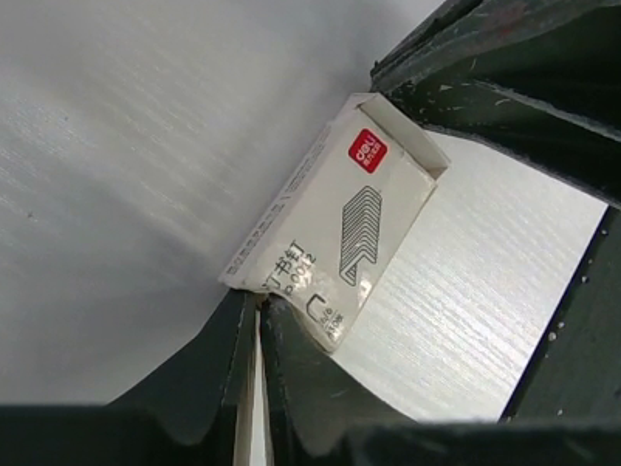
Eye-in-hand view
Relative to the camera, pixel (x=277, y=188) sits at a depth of 15.4 cm.
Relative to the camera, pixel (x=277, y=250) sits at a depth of 14.0 cm.
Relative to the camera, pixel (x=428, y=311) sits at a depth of 18.4 cm.
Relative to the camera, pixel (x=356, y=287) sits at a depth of 14.9 cm.
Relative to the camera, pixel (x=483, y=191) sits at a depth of 19.2 cm.
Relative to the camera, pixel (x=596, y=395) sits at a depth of 22.6 cm.
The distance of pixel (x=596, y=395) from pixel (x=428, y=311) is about 8.6 cm.
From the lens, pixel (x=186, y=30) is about 13.8 cm away.
